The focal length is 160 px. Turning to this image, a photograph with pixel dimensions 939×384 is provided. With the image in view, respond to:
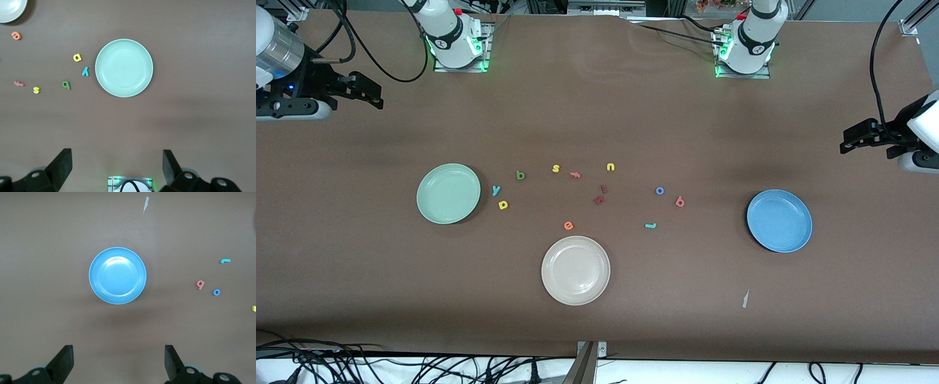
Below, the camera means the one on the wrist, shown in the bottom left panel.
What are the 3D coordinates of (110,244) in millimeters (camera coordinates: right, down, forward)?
(-65, -158, 537)

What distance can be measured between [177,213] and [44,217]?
0.447 metres

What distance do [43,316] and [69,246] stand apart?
277 millimetres

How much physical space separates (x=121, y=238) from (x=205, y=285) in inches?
13.84

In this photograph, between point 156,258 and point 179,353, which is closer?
point 156,258

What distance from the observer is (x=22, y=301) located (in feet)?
1.849

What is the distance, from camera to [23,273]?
0.546 m

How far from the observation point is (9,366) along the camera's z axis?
607 millimetres

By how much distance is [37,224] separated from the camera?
51.9 cm

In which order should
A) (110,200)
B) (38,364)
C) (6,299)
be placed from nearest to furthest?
(110,200) → (6,299) → (38,364)

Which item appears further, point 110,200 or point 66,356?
point 110,200

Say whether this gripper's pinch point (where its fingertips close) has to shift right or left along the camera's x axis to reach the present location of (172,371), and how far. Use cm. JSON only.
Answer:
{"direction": "right", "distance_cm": 4.5}

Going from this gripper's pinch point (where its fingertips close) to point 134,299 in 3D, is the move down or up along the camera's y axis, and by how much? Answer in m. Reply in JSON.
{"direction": "up", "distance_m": 0.030}

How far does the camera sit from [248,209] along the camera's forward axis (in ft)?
1.732

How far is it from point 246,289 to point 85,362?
67.9cm

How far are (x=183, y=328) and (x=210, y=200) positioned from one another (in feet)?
1.525

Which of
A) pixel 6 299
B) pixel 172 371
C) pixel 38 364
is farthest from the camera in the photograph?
pixel 38 364

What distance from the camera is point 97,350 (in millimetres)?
604

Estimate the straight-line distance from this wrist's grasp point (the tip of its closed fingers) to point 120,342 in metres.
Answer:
0.461

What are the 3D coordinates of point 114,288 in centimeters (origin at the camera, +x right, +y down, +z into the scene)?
(-5.4, -0.6, 55.6)

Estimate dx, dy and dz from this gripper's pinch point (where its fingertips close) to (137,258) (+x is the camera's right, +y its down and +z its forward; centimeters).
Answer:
(3.8, -16.9, 36.1)

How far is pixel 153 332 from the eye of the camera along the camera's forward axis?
59.7cm

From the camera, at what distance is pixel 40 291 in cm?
55.9

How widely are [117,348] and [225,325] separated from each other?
0.430 m

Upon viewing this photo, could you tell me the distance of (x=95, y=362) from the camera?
0.613m

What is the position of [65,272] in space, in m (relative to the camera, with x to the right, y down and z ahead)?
(-0.228, -0.061, 0.550)

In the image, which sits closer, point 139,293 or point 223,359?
point 139,293
